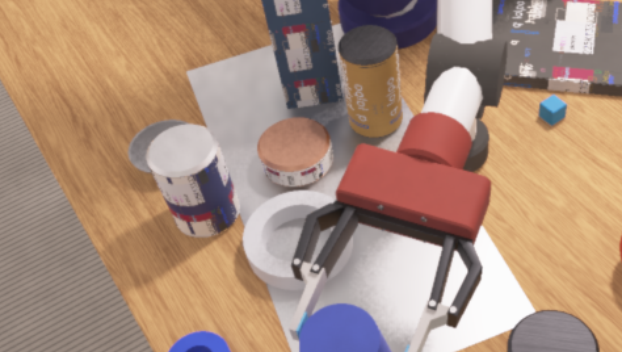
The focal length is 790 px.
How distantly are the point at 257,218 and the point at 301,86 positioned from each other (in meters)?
0.198

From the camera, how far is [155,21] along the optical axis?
1.160 meters

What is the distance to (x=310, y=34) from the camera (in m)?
0.919

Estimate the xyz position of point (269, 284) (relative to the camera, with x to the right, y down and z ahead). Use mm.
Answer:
(-43, 114, 832)

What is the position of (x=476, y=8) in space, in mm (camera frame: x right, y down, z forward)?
(138, -139, 652)

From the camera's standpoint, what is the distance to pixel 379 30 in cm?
88.8

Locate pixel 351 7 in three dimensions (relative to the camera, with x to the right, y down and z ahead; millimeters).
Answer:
(54, -225, 1065)

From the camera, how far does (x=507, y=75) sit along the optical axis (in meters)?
0.965

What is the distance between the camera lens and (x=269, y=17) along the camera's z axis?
89.9cm

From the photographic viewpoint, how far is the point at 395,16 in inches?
40.94

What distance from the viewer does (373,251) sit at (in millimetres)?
840

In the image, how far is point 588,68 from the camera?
951 mm

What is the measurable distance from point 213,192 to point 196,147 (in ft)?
0.165

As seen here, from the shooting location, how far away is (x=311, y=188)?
912 mm
